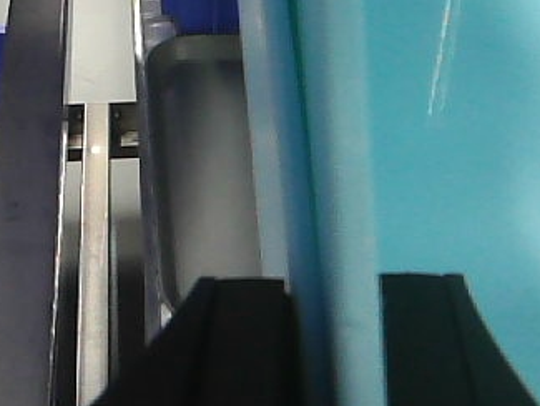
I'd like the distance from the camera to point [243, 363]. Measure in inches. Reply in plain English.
From the lens, point [243, 363] is about 4 in away.

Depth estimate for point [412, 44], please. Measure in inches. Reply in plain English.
The camera sees point [412, 44] at a depth of 8 in.

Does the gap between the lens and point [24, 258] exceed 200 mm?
yes

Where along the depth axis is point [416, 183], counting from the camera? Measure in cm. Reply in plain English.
The z-distance from the camera to point [416, 183] is 21 cm.

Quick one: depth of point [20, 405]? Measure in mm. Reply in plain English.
Point [20, 405] lies at roughly 382 mm from the camera.

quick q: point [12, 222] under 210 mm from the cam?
no

